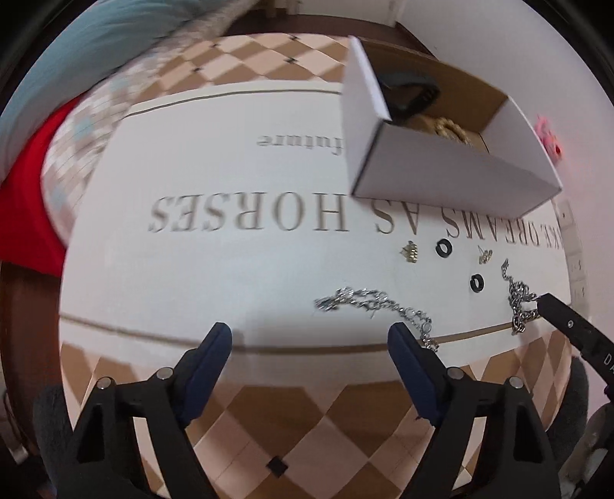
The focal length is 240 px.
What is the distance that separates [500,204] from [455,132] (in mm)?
98

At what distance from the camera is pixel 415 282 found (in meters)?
0.144

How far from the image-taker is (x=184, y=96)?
0.599 feet

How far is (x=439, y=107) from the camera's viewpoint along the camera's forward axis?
0.571 ft

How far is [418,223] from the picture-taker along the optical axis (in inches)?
6.12

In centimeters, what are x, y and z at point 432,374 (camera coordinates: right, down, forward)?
(4.6, 4.2, 7.1)

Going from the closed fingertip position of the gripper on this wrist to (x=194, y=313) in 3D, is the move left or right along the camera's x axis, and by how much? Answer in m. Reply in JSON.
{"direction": "left", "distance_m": 0.070}

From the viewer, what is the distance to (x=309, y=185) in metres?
0.157

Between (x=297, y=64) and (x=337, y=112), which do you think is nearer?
(x=337, y=112)

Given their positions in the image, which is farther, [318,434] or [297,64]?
[297,64]

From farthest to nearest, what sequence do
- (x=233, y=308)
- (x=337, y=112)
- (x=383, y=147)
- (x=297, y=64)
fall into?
(x=297, y=64) > (x=337, y=112) > (x=233, y=308) > (x=383, y=147)

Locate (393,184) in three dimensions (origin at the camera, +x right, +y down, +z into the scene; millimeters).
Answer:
(54, -49, 138)

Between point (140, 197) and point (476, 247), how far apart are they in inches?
10.74

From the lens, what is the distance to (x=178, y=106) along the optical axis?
178 mm

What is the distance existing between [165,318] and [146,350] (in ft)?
0.093

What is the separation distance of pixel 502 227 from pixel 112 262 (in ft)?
1.093

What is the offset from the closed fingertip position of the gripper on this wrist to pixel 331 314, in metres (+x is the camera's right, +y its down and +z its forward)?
(0.014, -0.003, 0.005)

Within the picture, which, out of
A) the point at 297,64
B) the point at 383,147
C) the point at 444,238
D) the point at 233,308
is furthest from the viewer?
the point at 297,64

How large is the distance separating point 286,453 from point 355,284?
0.118m

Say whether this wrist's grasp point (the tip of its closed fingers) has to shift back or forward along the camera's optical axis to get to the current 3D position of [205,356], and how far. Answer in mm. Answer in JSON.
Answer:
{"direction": "back", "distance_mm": 47}

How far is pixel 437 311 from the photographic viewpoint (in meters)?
0.139

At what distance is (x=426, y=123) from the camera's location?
185 millimetres

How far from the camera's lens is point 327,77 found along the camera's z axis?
19.7 centimetres

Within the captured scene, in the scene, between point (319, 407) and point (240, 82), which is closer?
point (319, 407)

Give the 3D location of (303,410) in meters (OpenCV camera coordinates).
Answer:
(-0.003, 0.088, 0.119)

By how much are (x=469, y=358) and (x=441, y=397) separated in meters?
0.104

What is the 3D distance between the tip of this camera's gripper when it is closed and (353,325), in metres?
0.027
